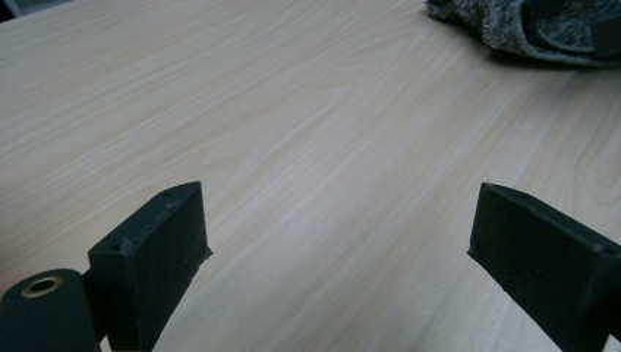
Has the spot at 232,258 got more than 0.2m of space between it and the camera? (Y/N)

N.

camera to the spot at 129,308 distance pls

Roughly 0.062m.

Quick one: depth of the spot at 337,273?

Roughly 0.142m.

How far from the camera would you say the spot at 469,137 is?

Roughly 0.195m.

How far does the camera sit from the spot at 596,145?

Roughly 0.185m.

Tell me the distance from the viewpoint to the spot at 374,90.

Roughly 0.231m.

